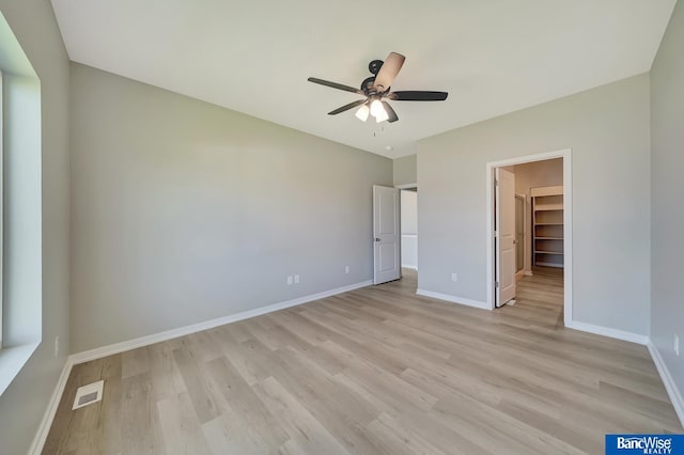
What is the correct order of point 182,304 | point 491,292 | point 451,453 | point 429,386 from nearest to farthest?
point 451,453, point 429,386, point 182,304, point 491,292

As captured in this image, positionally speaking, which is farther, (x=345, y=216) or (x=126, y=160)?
(x=345, y=216)

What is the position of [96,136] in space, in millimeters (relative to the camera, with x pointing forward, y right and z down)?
(2305, -2307, -859)

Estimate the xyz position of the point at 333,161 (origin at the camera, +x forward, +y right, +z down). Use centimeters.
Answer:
(429, -14, -115)

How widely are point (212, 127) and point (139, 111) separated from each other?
0.68 meters

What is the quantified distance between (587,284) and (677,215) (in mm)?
1317

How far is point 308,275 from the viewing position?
392 cm

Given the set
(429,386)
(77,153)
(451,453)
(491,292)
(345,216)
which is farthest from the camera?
(345,216)

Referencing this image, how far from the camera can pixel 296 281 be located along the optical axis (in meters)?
3.77

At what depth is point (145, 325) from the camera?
253 cm

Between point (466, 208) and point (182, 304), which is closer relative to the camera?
point (182, 304)

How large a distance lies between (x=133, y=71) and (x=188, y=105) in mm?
529

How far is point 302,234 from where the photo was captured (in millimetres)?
3861

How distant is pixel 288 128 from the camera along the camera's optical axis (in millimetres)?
3668

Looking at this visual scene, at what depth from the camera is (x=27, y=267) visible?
1399mm

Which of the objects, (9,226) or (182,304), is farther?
(182,304)

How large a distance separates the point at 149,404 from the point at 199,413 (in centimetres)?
40

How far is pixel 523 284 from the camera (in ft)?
15.8

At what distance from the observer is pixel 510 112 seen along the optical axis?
10.5 ft

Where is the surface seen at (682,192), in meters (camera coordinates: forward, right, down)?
(1.58, 2.19, -0.22)

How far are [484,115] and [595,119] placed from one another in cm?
110

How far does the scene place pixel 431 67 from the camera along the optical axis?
224cm

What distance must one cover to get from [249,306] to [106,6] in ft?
9.93
